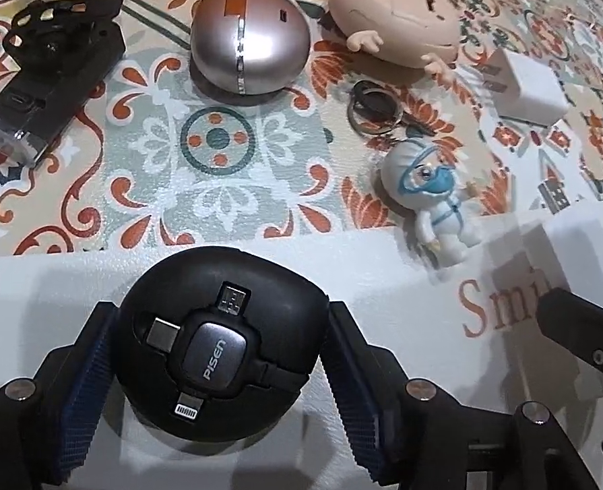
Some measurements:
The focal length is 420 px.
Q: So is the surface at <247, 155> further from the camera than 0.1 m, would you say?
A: yes
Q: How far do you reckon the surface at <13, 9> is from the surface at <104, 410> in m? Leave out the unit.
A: 0.208
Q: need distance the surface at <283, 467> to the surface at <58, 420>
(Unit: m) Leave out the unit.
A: 0.088
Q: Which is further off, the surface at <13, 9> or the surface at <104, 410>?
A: surface at <13, 9>
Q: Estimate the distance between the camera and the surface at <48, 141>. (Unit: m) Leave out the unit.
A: 0.134
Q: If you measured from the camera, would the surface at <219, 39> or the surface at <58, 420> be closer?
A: surface at <58, 420>
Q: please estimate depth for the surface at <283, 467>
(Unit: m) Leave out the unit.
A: 0.128
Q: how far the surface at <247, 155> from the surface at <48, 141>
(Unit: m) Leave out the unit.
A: 0.080
